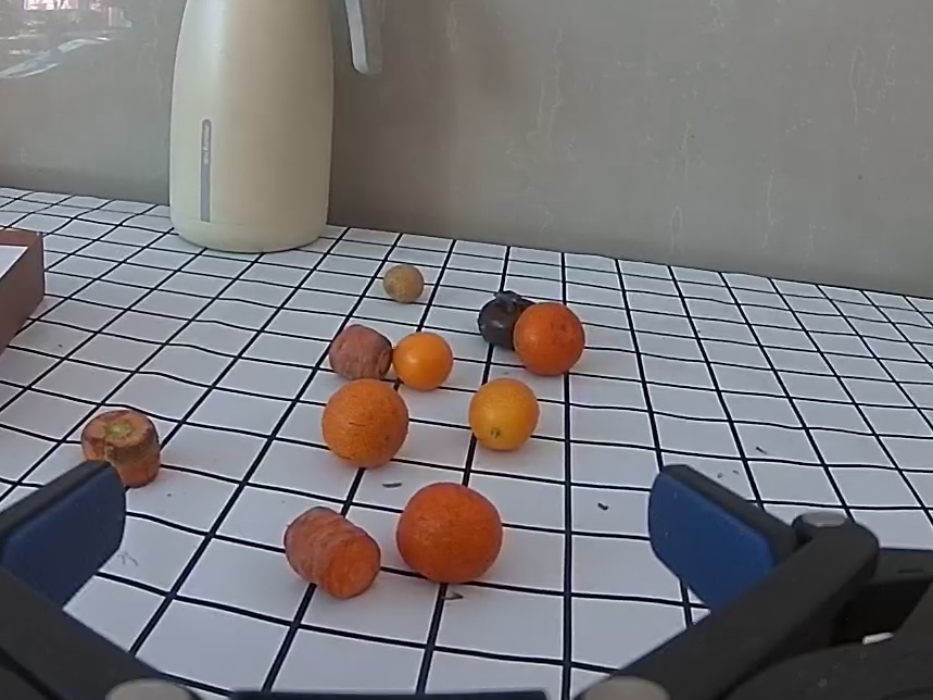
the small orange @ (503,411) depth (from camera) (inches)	15.2
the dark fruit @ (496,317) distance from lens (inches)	19.9
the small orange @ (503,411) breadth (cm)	3.5
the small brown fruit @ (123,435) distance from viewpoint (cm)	34.2
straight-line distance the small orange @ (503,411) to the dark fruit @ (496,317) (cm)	12.8
